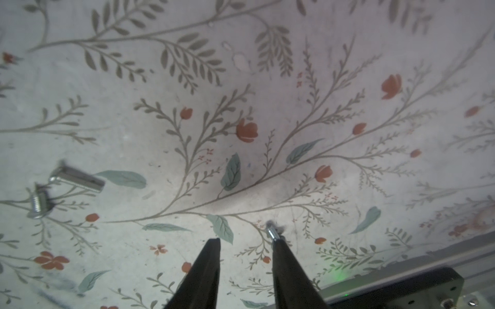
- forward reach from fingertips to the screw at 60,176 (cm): 1.1
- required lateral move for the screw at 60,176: left
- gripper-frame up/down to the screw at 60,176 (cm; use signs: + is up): 3.7
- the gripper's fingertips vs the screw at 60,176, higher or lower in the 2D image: lower
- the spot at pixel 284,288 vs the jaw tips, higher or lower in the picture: lower
